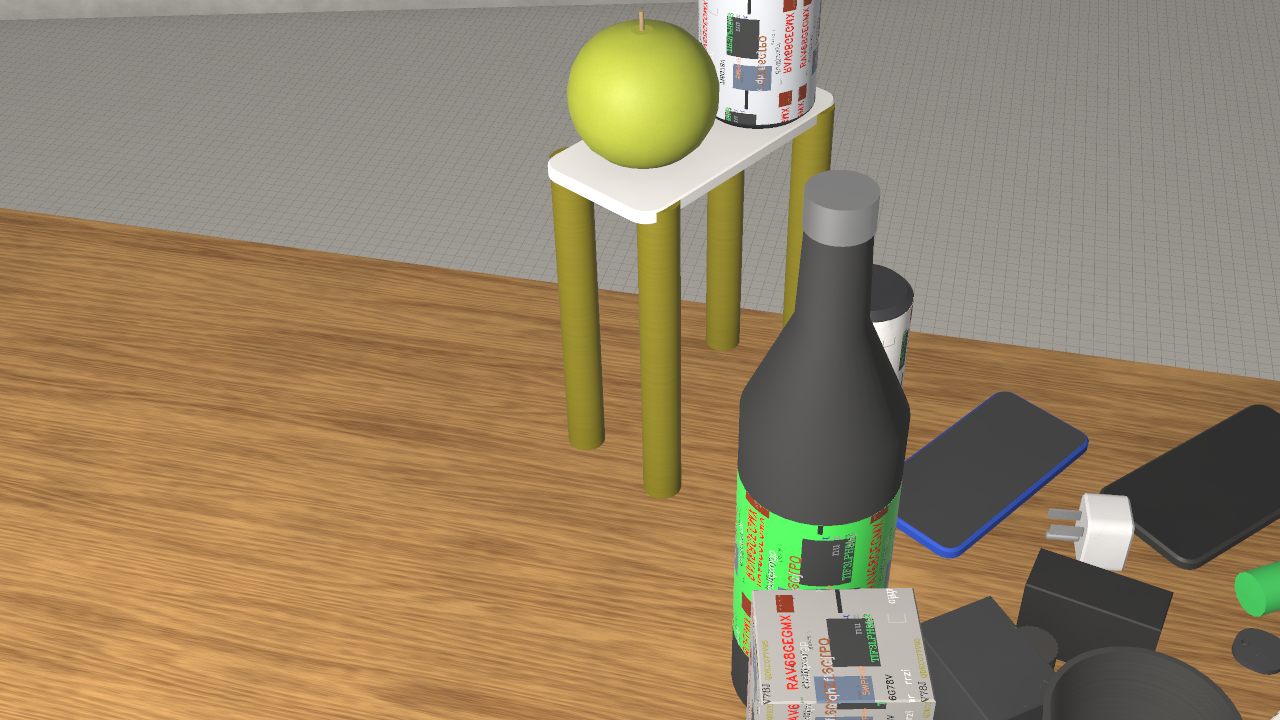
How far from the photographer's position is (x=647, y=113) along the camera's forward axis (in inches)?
28.18

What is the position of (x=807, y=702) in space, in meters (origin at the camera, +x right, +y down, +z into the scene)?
(0.069, 0.142, 0.596)

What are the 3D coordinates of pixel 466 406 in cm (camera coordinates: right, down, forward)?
(-11.2, 3.0, 93.2)

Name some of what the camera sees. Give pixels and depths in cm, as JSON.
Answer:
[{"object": "bottle", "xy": [820, 424], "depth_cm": 60.8}, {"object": "box", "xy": [1091, 606], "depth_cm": 73.0}]

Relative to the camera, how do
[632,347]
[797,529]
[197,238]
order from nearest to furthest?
[797,529] → [632,347] → [197,238]

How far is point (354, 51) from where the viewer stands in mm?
3051

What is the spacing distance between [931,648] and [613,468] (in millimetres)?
251

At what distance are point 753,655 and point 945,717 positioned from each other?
5.18 inches

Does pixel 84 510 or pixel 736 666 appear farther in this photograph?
pixel 84 510

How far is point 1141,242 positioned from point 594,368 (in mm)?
1830

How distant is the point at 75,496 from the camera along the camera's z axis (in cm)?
87.5

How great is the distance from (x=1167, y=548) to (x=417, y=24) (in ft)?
8.528

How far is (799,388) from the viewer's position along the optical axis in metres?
0.608

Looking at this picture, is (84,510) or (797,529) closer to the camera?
(797,529)

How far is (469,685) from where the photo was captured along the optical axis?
75.8 centimetres

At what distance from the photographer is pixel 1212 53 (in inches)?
116.83

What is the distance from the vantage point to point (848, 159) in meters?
2.676

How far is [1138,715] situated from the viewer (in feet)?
2.218
